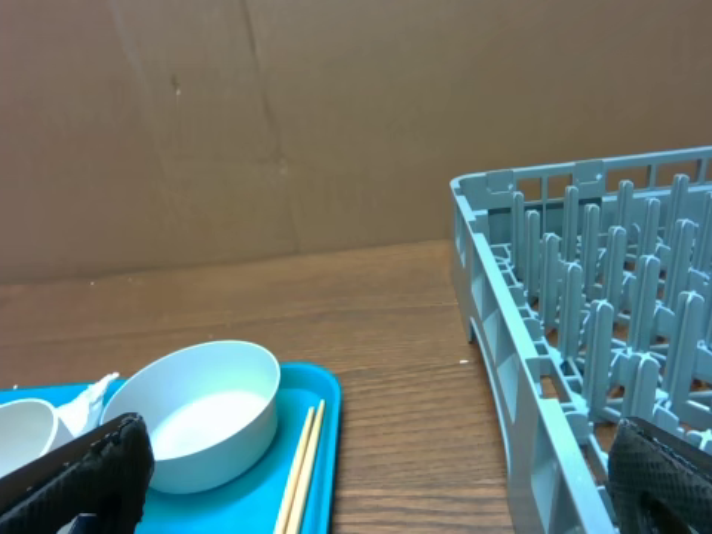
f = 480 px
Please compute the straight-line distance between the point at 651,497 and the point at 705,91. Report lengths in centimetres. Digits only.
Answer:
62.0
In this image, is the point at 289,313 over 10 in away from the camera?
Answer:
Yes.
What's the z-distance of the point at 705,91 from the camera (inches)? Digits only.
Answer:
20.8
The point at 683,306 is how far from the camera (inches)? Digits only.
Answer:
10.4
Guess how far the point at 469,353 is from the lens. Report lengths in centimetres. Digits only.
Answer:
40.4
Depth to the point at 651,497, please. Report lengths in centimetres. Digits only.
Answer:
7.9
